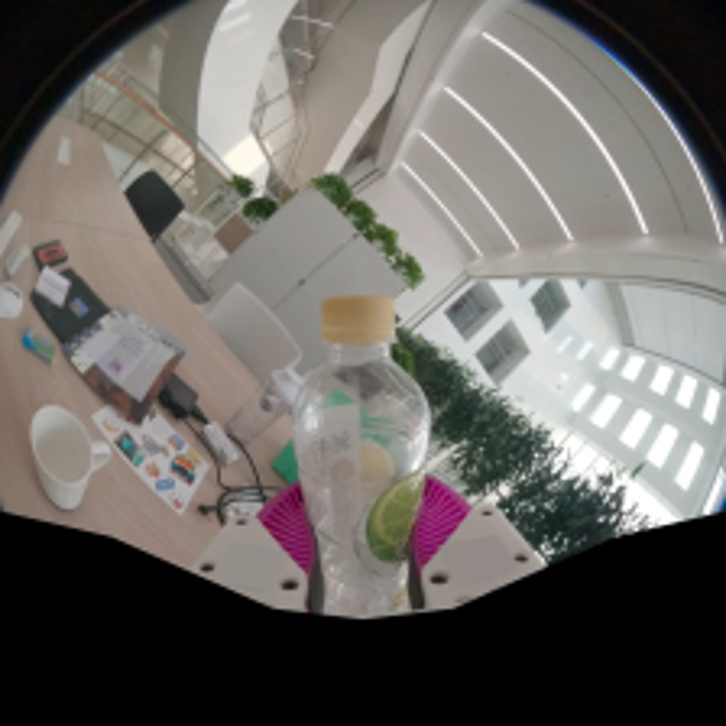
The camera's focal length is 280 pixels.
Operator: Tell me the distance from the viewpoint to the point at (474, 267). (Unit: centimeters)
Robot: 746.8
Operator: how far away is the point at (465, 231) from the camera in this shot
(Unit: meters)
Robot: 7.444
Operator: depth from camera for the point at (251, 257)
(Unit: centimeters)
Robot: 270.2
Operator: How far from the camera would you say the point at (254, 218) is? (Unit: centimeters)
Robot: 275.3
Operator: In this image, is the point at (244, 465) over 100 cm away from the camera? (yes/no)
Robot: no
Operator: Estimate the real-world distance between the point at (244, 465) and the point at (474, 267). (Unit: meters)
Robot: 8.299
